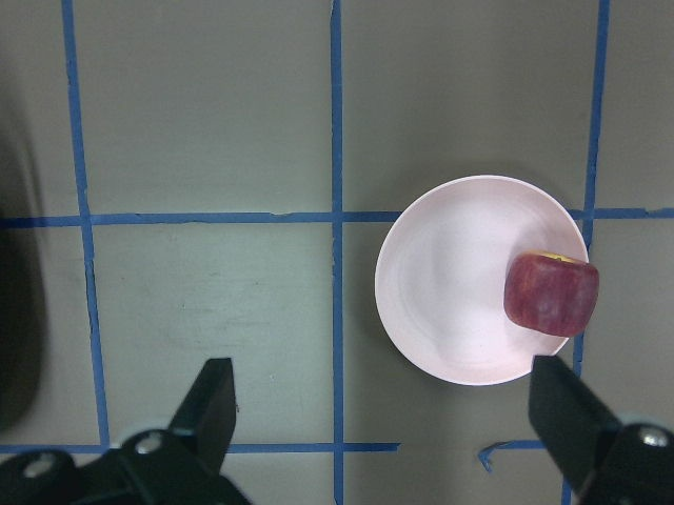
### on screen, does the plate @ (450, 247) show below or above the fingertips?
Above.

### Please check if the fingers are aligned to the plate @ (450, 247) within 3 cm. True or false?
False.

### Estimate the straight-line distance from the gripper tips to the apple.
28.9 cm.

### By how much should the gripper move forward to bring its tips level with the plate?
31.0 cm.

